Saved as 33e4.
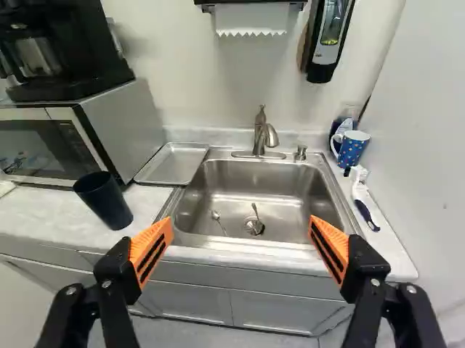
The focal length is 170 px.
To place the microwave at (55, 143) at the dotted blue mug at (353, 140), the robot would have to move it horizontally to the right in the image.
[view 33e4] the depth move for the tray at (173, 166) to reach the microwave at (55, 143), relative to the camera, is closer
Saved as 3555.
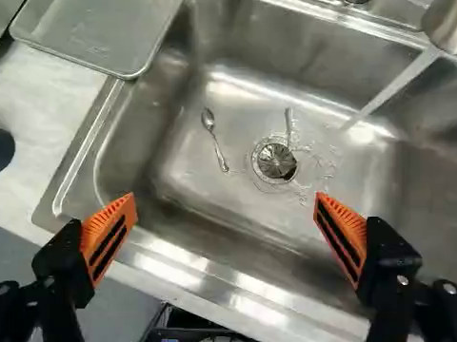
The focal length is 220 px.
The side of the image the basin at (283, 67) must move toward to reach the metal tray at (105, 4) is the left.
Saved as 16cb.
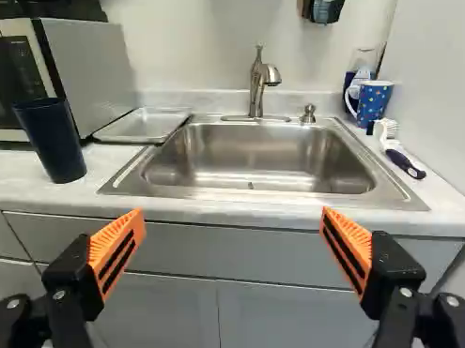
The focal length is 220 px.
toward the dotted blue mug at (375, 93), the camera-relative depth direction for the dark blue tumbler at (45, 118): farther
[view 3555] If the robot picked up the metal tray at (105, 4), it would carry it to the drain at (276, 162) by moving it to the right in the frame.
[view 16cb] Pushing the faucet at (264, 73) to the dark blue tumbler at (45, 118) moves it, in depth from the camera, closer
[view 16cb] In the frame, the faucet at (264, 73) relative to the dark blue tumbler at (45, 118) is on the right.
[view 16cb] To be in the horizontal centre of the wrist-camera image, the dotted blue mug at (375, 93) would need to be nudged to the left.
